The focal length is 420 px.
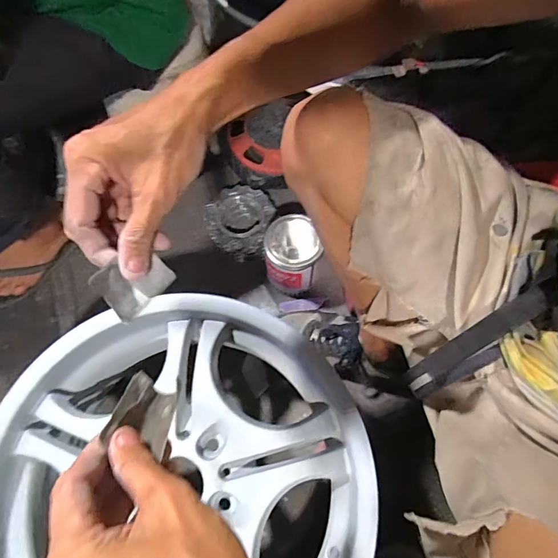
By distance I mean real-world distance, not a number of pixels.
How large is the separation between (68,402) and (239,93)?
0.44 metres

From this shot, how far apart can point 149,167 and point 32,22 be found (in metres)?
0.39

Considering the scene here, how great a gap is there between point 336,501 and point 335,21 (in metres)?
0.51

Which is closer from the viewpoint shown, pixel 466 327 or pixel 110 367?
pixel 466 327

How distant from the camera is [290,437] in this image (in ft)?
1.66

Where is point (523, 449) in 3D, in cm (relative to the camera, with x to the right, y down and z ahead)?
(23.3, 16.2, 40.2)

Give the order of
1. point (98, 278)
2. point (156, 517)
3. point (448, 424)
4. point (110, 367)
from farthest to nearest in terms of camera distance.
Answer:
point (110, 367) → point (448, 424) → point (98, 278) → point (156, 517)

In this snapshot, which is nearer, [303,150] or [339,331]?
[303,150]

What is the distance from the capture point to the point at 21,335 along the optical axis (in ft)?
2.55

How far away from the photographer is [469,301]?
1.410ft

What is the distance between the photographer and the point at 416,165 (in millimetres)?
416

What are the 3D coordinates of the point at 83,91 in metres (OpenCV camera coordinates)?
(-0.279, -0.268, 0.604)

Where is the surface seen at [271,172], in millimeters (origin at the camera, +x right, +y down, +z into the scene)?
(-14, -211, 832)

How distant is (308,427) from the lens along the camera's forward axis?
51.1cm

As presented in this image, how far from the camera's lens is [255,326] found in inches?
22.00

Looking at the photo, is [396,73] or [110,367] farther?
[110,367]

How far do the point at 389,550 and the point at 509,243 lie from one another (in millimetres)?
466

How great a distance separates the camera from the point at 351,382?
737 millimetres

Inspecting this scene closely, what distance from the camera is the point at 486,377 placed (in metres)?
0.41

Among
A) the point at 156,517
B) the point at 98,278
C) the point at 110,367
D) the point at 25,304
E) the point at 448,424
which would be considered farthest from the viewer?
the point at 25,304

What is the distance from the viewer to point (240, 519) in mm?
488

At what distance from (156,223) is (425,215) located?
0.27 m

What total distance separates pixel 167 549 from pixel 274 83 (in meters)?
0.32
